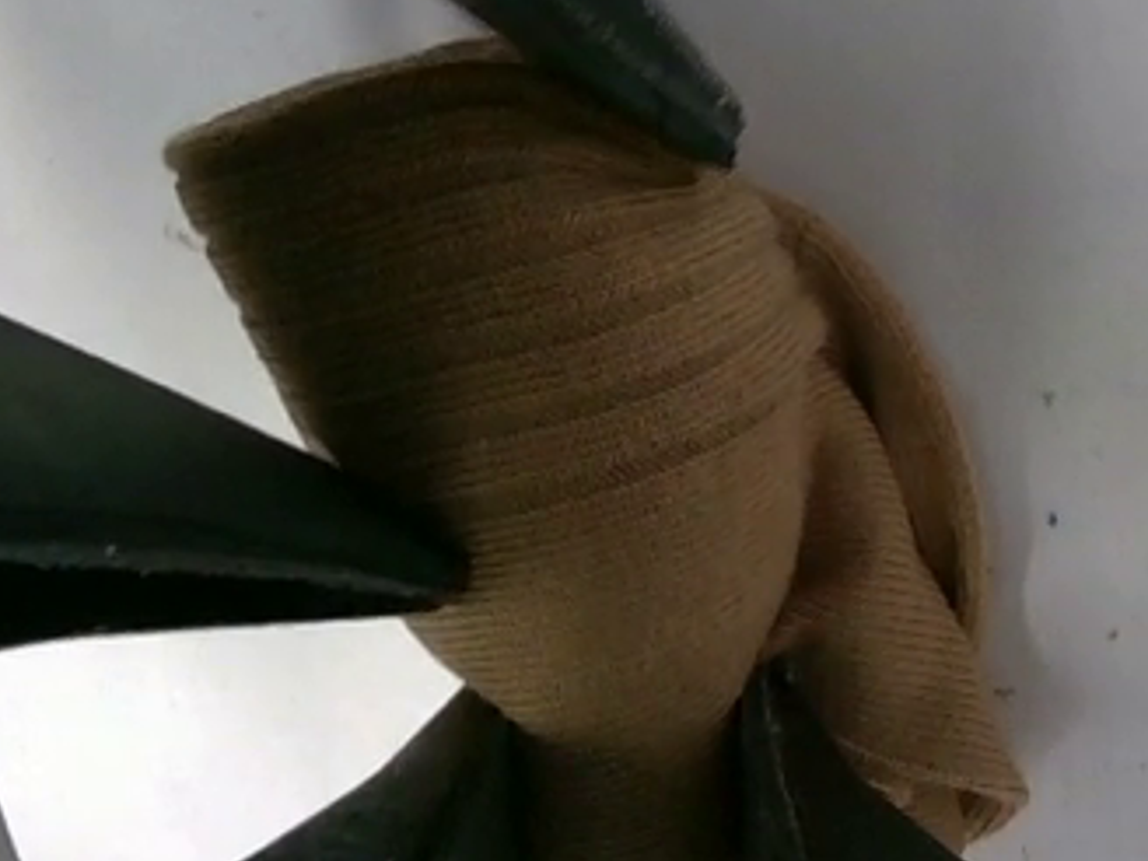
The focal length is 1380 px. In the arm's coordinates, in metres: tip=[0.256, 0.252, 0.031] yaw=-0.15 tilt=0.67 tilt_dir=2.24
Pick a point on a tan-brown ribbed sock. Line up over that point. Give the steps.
Tan-brown ribbed sock: at (593, 348)
Where the gripper would land: (736, 605)
Error right in the picture ≈ 0.008 m, ignoring height (the point only appears left of the landing spot because of the viewpoint)
Error up in the picture ≈ 0.045 m
Picture right, in the arm's axes = (cos(yaw), sin(yaw)) = (cos(-0.15), sin(-0.15)) = (0.989, -0.149)
Picture up, in the arm's axes = (-sin(yaw), cos(yaw)) = (0.149, 0.989)
Move = error right * picture right + error up * picture up = 0.008 * (0.989, -0.149) + 0.045 * (0.149, 0.989) = (0.015, 0.043) m
New position = tip + move = (0.256, 0.252) + (0.015, 0.043) = (0.271, 0.295) m
Length of the move = sqrt(0.015^2 + 0.043^2) = 0.046 m
Lined up to begin with (within 0.02 m)? 0.046 >= 0.02, so no
